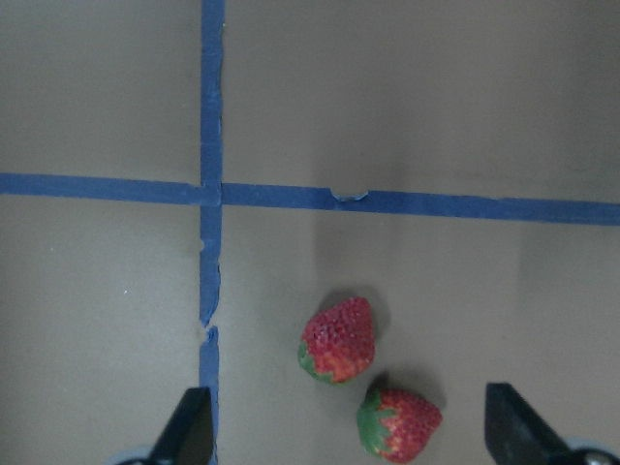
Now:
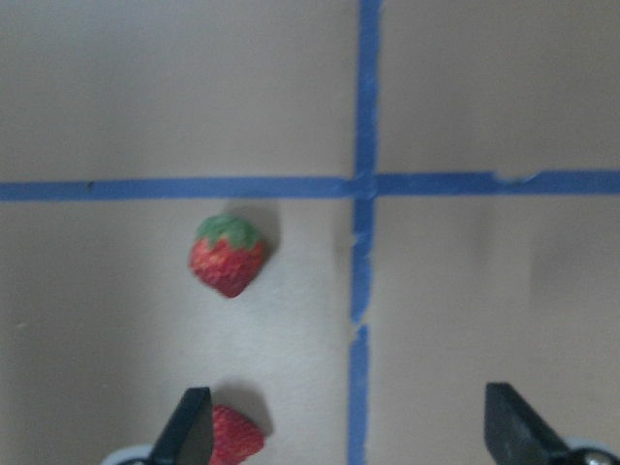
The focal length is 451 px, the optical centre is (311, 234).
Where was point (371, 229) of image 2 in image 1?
[217, 235]
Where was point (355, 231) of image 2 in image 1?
[202, 236]
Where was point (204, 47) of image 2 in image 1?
[51, 43]
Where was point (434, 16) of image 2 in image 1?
[276, 35]
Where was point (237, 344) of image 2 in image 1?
[89, 342]
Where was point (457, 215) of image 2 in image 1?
[296, 226]
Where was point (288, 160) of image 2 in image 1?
[136, 164]
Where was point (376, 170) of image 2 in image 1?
[220, 180]
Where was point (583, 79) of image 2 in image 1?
[408, 108]
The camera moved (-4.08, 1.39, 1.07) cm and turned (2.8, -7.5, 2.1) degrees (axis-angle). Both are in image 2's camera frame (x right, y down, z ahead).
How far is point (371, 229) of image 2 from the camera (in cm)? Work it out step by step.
Match in image 1: (217, 235)
Lens distortion: small
Without the rotation = (217, 235) rotated by (-2.8, 7.5, -2.1) degrees = (278, 259)
Disparity in x = 278 - 371 = -93 px
Pixels from centre = 278 - 311 = -33 px
Depth = (focal length * move right - pixels from centre * move ahead) / disparity = (451 * (-4.08) - (-33) * 1.07) / (-93) = (-1840.08 - (-35.31)) / (-93) = -1804.77 / (-93) = 19.4 cm
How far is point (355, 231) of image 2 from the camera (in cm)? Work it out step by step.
Match in image 1: (202, 236)
Lens distortion: small
Without the rotation = (202, 236) rotated by (-2.8, 7.5, -2.1) degrees = (263, 261)
Disparity in x = 263 - 355 = -92 px
Pixels from centre = 263 - 311 = -48 px
Depth = (focal length * move right - pixels from centre * move ahead) / disparity = (451 * (-4.08) - (-48) * 1.07) / (-92) = (-1840.08 - (-51.36)) / (-92) = -1788.72 / (-92) = 19.4 cm
